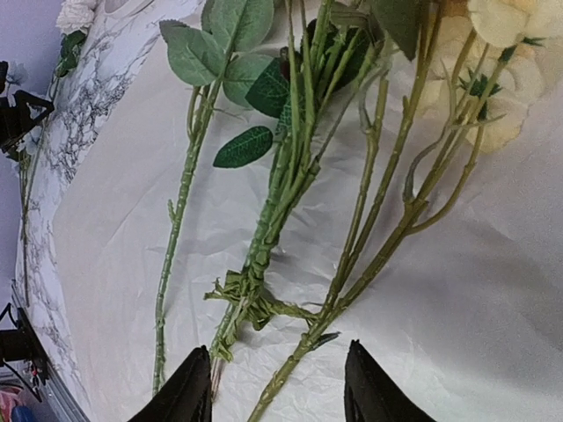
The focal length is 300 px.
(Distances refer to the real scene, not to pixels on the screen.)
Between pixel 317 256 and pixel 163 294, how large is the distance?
0.358ft

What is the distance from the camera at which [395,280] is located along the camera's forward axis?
0.124 metres

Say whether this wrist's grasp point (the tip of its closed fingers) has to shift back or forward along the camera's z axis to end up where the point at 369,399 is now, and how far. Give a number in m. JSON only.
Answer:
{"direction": "back", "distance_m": 0.027}

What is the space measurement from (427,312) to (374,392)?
0.214 feet

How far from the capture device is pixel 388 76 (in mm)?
133

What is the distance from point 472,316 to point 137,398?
259 mm

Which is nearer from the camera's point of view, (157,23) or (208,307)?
(208,307)

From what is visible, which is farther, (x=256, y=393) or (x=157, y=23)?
(x=157, y=23)

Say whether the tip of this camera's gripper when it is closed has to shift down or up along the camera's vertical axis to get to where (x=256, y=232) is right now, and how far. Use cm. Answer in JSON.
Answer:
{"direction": "up", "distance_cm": 4.0}

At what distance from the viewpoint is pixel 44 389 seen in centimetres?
38.7

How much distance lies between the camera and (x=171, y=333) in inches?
7.68

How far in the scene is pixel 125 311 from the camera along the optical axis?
0.747 feet

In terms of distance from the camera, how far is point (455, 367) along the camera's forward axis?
0.104 m

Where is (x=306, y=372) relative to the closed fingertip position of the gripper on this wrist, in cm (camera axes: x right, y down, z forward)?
(1.6, 3.2, 4.7)

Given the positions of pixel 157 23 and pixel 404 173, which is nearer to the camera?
pixel 404 173

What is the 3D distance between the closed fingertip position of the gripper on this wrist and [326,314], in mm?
51

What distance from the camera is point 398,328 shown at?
121 mm

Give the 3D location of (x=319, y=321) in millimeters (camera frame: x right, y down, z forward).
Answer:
(22, 55, 140)

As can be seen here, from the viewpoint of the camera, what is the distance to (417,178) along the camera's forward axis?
4.82 inches

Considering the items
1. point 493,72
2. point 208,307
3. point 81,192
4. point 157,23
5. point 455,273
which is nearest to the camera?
point 493,72

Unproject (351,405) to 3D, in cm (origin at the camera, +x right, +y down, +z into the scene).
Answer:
(2.5, 6.5, 8.3)

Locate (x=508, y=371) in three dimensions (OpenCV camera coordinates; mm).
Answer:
(101, 70, 91)

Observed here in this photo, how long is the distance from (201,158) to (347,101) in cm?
10.1

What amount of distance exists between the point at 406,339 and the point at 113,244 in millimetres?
241

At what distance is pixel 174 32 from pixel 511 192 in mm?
191

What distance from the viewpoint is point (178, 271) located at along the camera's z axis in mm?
196

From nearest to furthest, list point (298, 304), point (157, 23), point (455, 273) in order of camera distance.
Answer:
point (455, 273), point (298, 304), point (157, 23)
